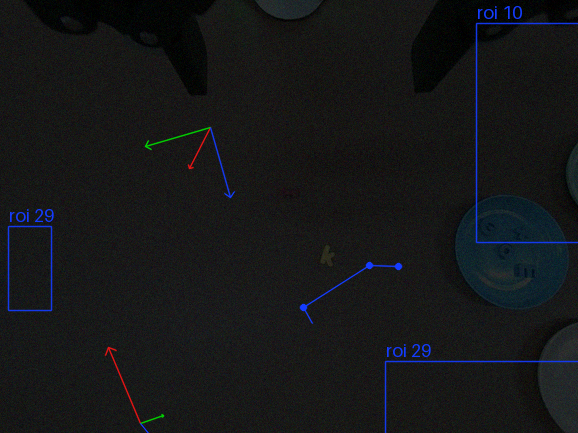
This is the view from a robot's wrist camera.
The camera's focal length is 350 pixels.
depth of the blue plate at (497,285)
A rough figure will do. That's 607 mm.
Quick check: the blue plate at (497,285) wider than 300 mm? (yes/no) no
